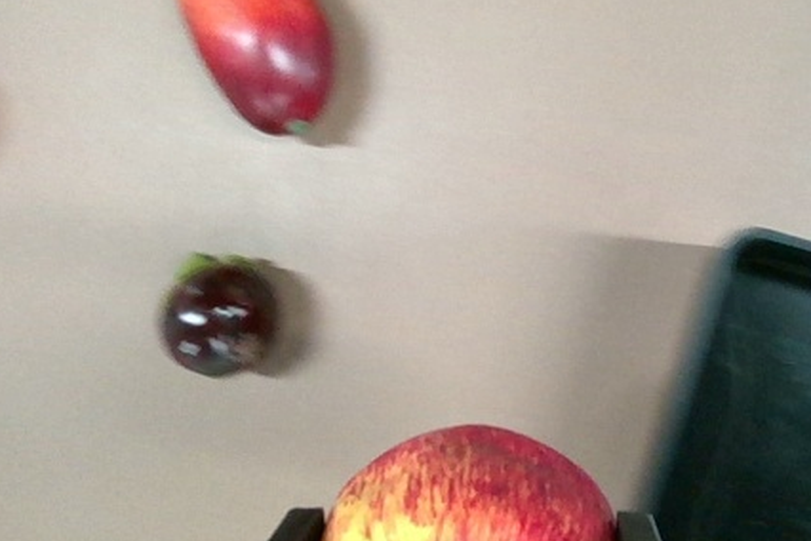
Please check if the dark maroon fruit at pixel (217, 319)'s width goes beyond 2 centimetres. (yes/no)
yes
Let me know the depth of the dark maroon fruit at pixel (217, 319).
roughly 36.5 centimetres
